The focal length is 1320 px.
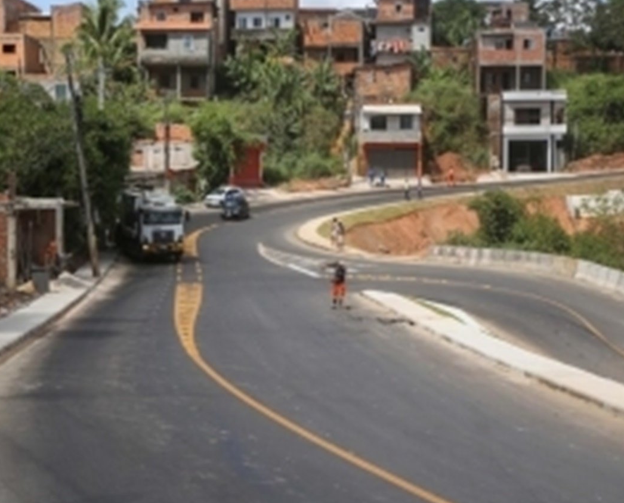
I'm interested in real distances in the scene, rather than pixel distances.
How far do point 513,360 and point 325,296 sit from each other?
1561 centimetres

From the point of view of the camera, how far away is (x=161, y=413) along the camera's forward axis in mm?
17919

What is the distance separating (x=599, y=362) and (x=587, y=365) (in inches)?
42.6

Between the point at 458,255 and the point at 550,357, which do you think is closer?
the point at 550,357

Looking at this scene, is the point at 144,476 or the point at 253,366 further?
the point at 253,366

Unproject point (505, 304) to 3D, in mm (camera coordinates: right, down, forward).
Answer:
(5968, 1646, 40579)

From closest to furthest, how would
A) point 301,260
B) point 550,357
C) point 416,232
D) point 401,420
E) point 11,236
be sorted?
1. point 401,420
2. point 550,357
3. point 11,236
4. point 301,260
5. point 416,232

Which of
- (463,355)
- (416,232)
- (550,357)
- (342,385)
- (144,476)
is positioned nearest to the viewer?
(144,476)

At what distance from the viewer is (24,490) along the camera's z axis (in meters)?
13.1

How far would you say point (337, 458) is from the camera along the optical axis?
14.8 metres

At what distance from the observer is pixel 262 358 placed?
2488 centimetres

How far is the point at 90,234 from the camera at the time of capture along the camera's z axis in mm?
49116

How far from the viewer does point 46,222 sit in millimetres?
49809

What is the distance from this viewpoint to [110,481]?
44.1 feet

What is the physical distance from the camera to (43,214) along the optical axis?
49493 millimetres

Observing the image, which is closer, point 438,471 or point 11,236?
point 438,471

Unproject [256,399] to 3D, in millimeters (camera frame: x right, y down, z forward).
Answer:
(-820, 2171, 19395)

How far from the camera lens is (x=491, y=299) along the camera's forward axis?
4158 centimetres

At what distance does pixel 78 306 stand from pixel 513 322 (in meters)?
12.7

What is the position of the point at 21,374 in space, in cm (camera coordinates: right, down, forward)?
(-500, 212, 2274)

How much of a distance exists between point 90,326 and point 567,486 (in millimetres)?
20401

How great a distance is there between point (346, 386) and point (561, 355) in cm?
1308

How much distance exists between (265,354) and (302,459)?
429 inches
